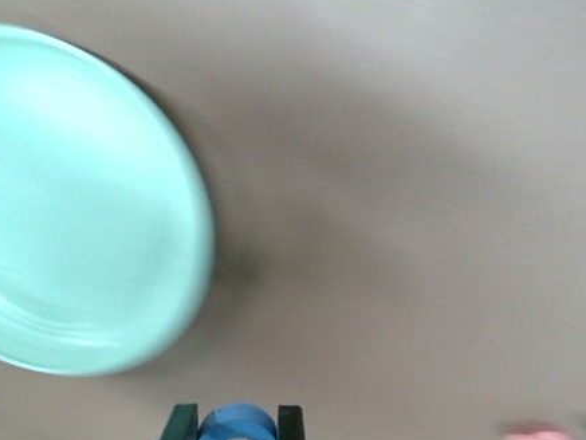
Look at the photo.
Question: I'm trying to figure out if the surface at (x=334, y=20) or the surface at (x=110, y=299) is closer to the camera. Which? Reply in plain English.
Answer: Of the surface at (x=334, y=20) and the surface at (x=110, y=299), the shallower in depth is the surface at (x=334, y=20).

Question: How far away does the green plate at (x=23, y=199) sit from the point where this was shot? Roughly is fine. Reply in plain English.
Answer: From where the picture was taken, the green plate at (x=23, y=199) is about 12 in away.

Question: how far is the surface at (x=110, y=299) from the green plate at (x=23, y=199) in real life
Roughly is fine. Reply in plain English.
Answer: The distance of the green plate at (x=23, y=199) from the surface at (x=110, y=299) is about 3 in.

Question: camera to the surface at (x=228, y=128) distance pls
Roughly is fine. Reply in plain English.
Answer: The photo places the surface at (x=228, y=128) at a depth of 11 in.

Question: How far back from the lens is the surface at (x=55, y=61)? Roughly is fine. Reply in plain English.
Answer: From the lens, the surface at (x=55, y=61) is about 10 in away.

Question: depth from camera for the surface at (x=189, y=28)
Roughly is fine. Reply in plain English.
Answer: The distance from the camera to the surface at (x=189, y=28) comes out to 10 in.

